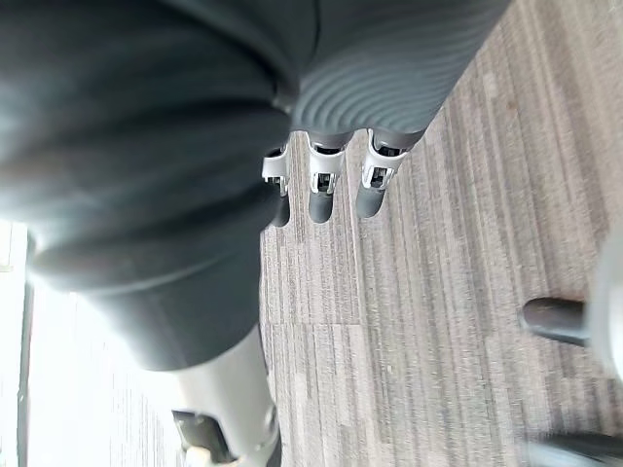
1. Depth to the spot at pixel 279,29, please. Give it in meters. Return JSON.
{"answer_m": 0.052}
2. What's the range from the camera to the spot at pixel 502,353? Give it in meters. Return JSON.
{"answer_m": 0.514}
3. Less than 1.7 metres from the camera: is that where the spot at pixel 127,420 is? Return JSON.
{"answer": true}
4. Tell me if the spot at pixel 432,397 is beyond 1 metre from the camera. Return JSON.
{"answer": false}
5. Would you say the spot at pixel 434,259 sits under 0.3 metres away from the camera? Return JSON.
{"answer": false}
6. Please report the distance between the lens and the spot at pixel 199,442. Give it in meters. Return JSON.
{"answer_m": 0.069}
